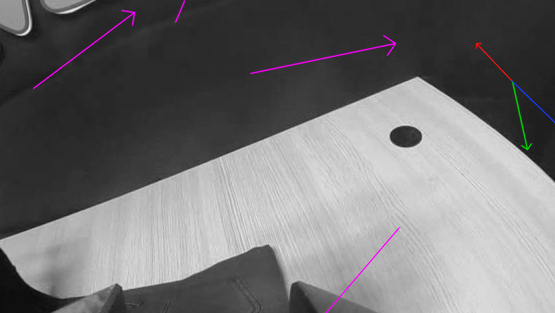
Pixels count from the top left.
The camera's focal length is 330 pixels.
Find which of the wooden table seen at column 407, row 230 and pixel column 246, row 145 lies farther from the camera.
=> Pixel column 246, row 145.
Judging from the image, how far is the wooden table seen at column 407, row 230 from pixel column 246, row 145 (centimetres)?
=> Estimated: 32.5 cm.
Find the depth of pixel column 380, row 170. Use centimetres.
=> 44.1 cm from the camera.
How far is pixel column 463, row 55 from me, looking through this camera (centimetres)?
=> Roughly 54.3 cm from the viewpoint.
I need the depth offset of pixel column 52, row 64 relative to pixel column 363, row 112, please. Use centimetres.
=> Approximately -19.4 cm.
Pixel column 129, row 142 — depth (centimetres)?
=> Looks like 49.1 cm.
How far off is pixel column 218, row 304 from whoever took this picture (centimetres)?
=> Its depth is about 32.0 cm.
